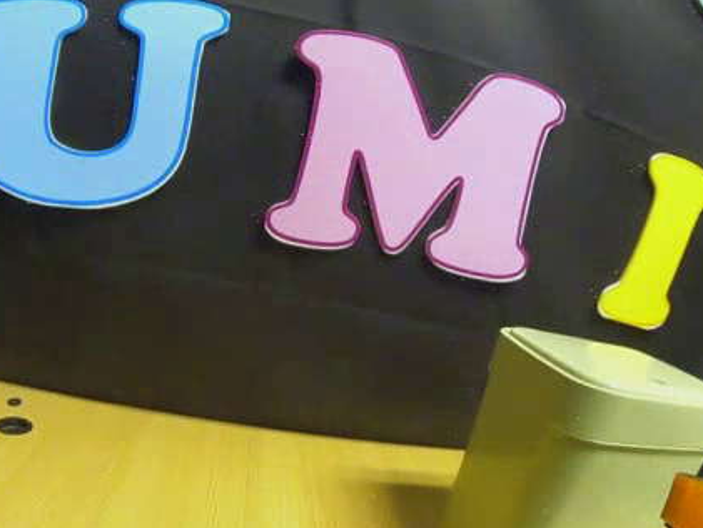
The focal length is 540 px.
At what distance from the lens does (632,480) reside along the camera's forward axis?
372 mm

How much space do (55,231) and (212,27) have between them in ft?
1.19

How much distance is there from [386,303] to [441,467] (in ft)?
1.02

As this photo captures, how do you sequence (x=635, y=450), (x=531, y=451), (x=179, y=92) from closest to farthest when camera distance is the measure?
(x=635, y=450), (x=531, y=451), (x=179, y=92)

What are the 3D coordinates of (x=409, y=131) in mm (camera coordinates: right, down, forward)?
(81, -190, 661)

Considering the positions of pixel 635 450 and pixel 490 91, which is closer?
pixel 635 450

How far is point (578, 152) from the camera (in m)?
0.69

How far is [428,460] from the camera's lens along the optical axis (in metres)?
0.78

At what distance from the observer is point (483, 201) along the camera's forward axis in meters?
0.69

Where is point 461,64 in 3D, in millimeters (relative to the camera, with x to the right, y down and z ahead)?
(159, -295, 655)

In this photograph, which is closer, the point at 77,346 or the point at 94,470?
the point at 94,470

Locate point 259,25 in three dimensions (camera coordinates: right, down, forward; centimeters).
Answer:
(-9.1, -34.2, 60.8)

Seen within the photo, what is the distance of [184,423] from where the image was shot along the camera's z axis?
2.394 feet

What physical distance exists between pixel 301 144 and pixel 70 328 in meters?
0.42

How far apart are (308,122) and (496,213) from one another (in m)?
0.27

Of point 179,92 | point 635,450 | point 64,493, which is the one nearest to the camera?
point 635,450

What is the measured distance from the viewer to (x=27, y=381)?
687 millimetres

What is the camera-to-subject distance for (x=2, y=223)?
597mm

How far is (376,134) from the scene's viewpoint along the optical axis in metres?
0.66

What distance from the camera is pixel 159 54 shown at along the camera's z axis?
589mm

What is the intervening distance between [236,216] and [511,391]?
0.40 m

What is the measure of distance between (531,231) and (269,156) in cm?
36.3

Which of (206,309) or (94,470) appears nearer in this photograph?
(94,470)
